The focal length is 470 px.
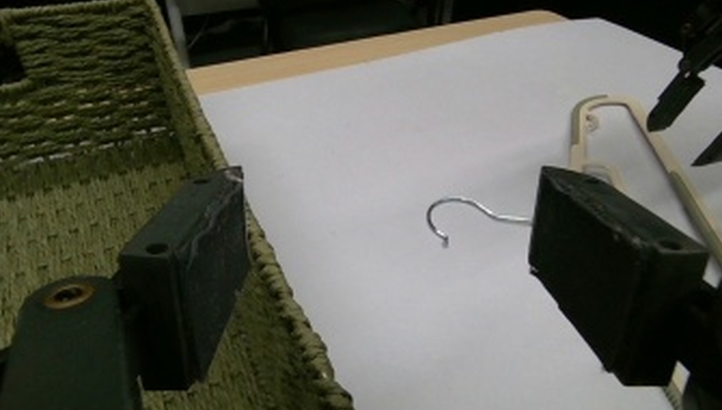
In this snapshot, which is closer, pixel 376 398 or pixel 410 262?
pixel 376 398

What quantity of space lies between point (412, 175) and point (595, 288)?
0.994 feet

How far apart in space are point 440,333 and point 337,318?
2.41 inches

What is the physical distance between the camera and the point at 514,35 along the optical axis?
619 millimetres

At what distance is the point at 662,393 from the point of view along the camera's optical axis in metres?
0.252

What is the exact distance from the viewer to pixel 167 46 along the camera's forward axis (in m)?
0.267

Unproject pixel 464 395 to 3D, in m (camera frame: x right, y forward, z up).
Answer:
(0.054, 0.246, -0.100)

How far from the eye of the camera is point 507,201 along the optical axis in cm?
36.4

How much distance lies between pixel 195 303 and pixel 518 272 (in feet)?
0.892

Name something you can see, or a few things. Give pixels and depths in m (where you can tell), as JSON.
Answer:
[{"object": "hook", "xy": [457, 201], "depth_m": 0.362}, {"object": "hanger", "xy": [673, 173]}, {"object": "basket", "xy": [173, 93]}]

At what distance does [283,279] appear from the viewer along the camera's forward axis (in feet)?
0.476

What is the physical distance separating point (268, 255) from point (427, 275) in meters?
0.173

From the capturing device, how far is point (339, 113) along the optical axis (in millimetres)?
450

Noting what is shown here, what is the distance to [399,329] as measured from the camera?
0.275 meters

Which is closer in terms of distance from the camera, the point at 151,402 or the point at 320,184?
the point at 151,402

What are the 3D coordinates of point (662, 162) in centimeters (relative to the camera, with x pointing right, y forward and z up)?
(26.3, 40.4, 3.7)

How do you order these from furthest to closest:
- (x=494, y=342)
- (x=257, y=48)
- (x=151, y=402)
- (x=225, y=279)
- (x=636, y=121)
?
(x=257, y=48) > (x=636, y=121) > (x=494, y=342) > (x=151, y=402) > (x=225, y=279)

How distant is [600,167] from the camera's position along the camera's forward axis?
40.2 cm
